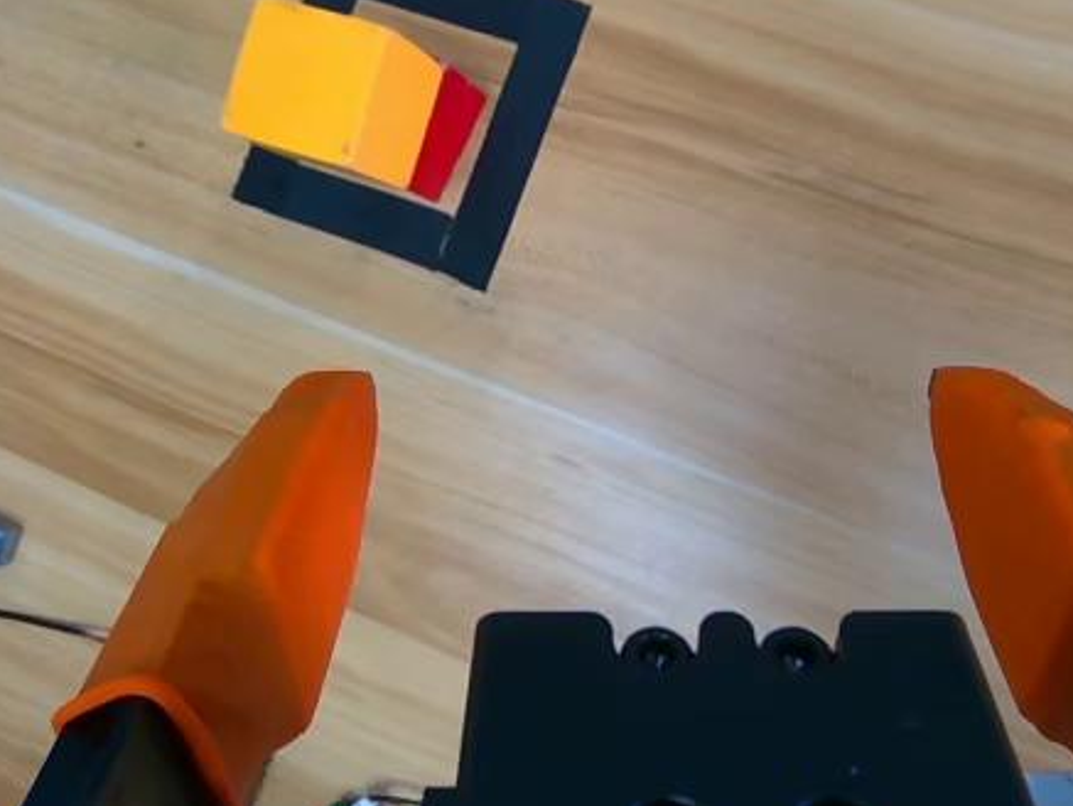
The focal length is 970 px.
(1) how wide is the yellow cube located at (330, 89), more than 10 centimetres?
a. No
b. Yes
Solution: a.
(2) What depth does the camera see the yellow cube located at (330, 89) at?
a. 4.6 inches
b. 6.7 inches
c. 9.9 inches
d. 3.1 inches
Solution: c.
